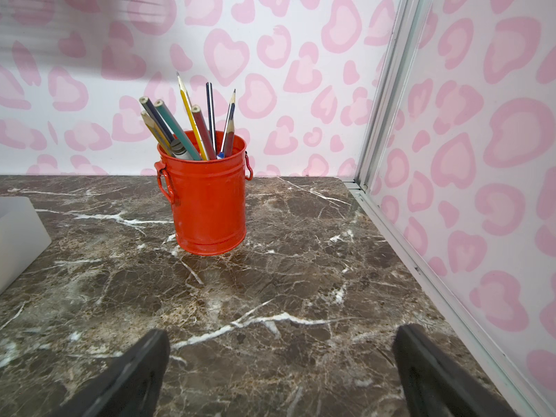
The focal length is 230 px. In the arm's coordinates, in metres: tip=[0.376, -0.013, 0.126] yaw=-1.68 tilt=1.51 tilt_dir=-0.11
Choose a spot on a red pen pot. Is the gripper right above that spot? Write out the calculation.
Red pen pot: pixel (205, 193)
Going straight down, the gripper lands: below the picture
Gap right in the picture ≈ -0.077 m
Gap up in the picture ≈ 0.161 m
Picture right, in the arm's axes = (cos(yaw), sin(yaw)) = (cos(-1.68), sin(-1.68)) = (-0.109, -0.994)
Picture up, in the arm's axes = (-sin(yaw), cos(yaw)) = (0.994, -0.109)
Move = gap right · picture right + gap up · picture up = -0.077 · (-0.109, -0.994) + 0.161 · (0.994, -0.109) = (0.168, 0.059) m
Target = tip + move = (0.376, -0.013) + (0.168, 0.059) = (0.544, 0.046) m
Length of the move = √(0.168² + 0.059²) = 0.178 m
Lined up (within 0.02 m)? 0.178 ≥ 0.02, so no
